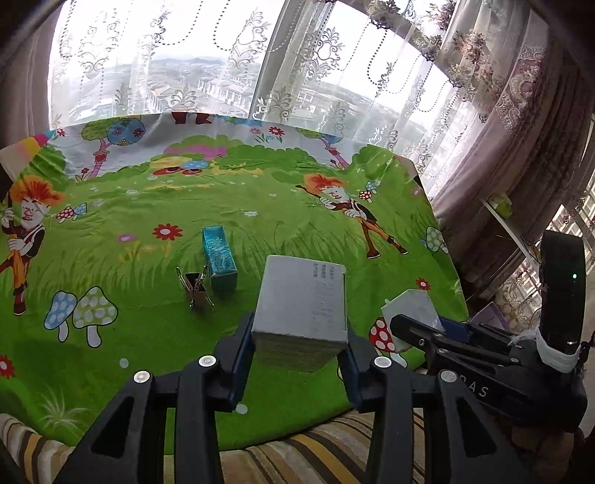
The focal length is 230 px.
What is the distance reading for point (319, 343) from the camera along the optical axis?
89mm

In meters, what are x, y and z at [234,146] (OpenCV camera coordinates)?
(-0.137, -0.257, 0.477)

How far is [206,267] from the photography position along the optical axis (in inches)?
9.85

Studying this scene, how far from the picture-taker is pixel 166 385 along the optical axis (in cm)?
6.4

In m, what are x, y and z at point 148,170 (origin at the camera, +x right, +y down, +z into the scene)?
(-0.275, -0.164, 0.349)

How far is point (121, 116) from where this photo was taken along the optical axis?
35.9 cm

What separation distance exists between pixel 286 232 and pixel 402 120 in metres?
0.701

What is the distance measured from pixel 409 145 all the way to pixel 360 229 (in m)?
0.642

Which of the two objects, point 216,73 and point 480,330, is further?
point 216,73

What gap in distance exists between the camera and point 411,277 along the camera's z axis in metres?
0.349

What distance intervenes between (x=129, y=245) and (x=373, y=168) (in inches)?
21.24

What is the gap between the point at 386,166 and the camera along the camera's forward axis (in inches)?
19.41

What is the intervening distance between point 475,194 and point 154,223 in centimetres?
121.2

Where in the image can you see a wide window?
(208, 86)

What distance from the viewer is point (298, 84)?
50.4 centimetres

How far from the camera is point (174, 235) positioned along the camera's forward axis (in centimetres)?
26.7

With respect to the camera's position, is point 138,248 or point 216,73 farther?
point 216,73

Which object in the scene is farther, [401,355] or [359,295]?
[359,295]
